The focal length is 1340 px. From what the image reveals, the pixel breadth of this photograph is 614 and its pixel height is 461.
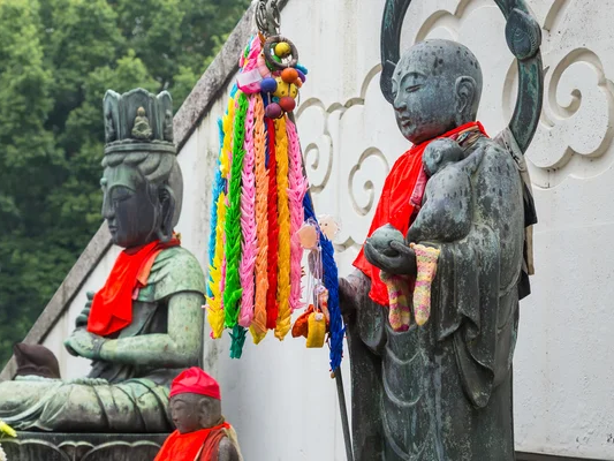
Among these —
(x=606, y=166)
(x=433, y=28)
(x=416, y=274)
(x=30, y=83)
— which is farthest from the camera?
(x=30, y=83)

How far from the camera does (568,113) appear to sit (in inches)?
203

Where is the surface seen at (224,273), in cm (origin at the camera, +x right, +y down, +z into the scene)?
(-26, 14, 421)

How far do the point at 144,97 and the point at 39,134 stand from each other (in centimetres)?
719

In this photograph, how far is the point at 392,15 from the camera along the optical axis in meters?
4.70

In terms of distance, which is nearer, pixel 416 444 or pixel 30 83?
pixel 416 444

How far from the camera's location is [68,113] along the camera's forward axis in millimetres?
14889

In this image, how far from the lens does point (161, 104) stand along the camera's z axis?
23.0 feet

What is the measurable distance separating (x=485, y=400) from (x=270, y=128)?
1132 mm

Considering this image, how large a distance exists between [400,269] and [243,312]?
21.7 inches

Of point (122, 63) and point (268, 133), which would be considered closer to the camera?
point (268, 133)

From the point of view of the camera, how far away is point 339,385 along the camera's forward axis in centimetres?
423

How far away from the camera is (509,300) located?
3994mm

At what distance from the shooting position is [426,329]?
155 inches

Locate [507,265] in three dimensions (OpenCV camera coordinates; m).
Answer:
(0.59, 0.10, 3.94)

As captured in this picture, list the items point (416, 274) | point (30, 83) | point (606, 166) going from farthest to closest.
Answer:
point (30, 83), point (606, 166), point (416, 274)

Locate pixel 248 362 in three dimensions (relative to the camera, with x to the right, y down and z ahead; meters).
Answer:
(-0.33, 0.74, 7.52)

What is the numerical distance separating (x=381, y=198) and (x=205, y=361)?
3853 millimetres

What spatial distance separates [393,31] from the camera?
4715 millimetres

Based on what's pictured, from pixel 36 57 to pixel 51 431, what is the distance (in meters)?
7.89

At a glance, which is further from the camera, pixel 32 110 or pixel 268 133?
pixel 32 110

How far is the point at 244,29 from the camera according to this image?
294 inches

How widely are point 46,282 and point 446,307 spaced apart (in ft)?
34.0
